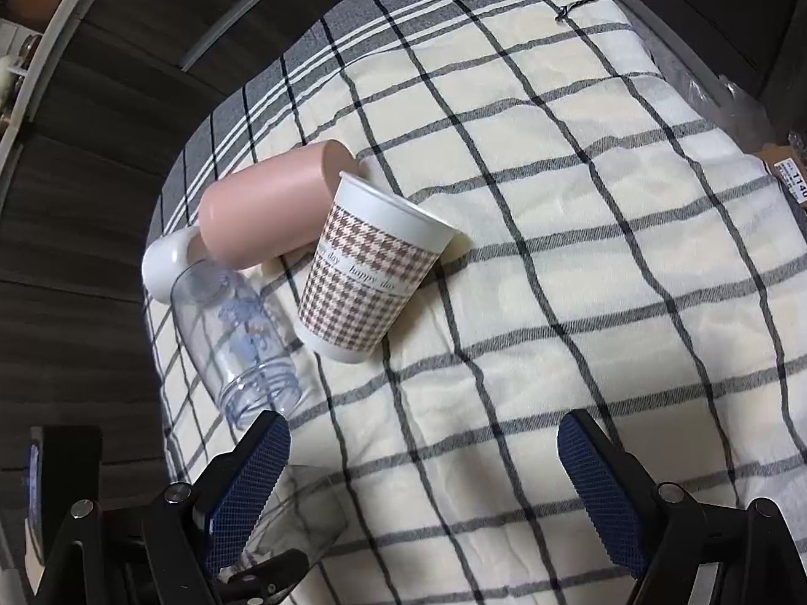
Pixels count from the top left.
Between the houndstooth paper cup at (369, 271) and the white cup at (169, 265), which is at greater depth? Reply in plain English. Probably the white cup.
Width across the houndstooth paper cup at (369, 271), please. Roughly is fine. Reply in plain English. 6 cm
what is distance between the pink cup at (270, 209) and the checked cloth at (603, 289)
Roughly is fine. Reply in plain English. I get 20 cm.
